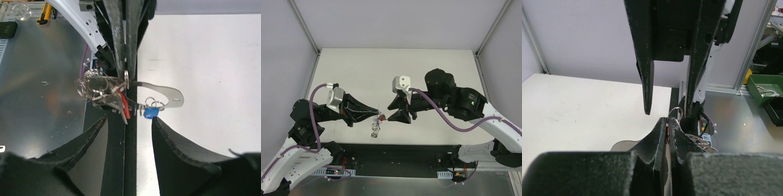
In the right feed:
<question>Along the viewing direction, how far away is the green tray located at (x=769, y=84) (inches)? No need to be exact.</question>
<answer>35 in</answer>
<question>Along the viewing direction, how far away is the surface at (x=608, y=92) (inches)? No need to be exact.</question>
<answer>33 in</answer>
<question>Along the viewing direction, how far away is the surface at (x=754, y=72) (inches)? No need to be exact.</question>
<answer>79 in</answer>
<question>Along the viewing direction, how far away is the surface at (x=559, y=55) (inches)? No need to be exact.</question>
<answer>36 in</answer>
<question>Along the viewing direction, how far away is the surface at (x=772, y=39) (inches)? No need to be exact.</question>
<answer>69 in</answer>
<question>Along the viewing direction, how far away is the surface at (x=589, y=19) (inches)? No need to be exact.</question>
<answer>31 in</answer>
